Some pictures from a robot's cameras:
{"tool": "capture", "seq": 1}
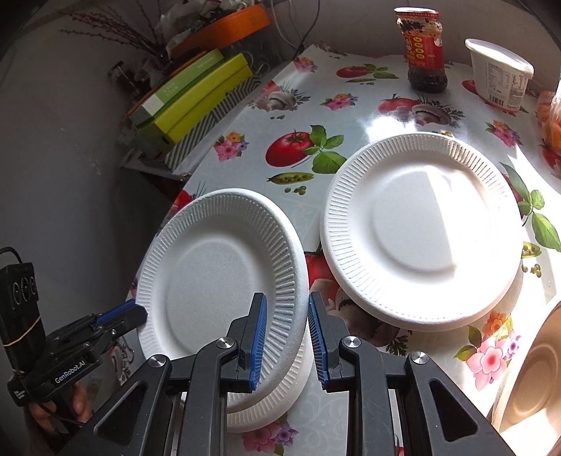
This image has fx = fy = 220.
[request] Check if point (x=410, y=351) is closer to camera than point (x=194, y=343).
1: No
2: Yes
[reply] 2: Yes
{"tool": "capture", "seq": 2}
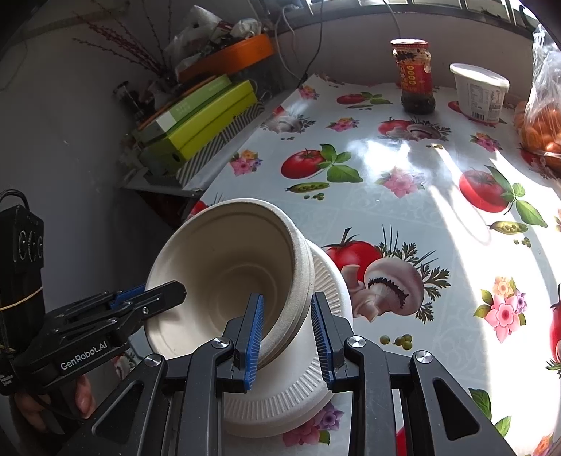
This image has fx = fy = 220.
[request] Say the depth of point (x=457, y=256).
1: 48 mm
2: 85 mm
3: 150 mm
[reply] 3: 150 mm
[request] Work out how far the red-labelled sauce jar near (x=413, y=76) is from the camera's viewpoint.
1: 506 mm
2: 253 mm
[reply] 2: 253 mm
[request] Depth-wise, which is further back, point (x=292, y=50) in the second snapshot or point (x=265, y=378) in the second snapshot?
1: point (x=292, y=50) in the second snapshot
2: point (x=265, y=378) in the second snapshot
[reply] 1: point (x=292, y=50) in the second snapshot
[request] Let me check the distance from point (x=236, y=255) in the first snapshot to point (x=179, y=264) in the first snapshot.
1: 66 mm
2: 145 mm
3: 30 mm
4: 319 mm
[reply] 1: 66 mm
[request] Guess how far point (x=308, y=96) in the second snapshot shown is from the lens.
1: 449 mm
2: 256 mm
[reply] 1: 449 mm
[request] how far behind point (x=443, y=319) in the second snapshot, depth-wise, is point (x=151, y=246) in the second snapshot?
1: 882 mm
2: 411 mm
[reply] 1: 882 mm
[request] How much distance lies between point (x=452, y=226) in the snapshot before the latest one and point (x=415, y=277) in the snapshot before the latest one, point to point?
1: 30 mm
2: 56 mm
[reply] 2: 56 mm
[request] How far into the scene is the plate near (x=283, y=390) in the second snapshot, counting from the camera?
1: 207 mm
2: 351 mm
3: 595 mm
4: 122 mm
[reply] 4: 122 mm
